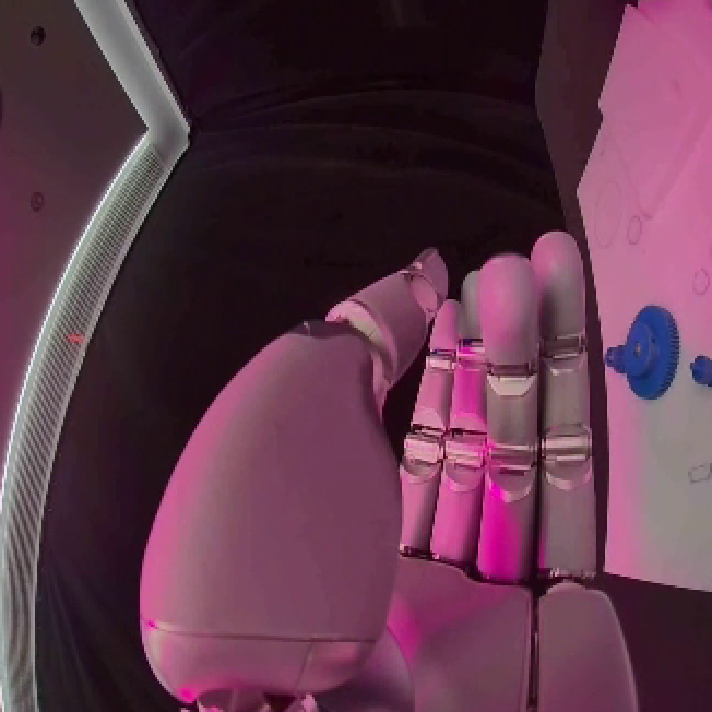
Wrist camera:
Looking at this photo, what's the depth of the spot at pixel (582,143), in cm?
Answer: 30.3 cm
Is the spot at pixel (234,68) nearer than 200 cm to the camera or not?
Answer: yes
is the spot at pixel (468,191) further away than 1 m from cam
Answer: no
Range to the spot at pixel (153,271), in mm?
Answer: 1090 mm
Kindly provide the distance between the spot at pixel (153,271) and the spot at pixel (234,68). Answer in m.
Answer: 1.017 m
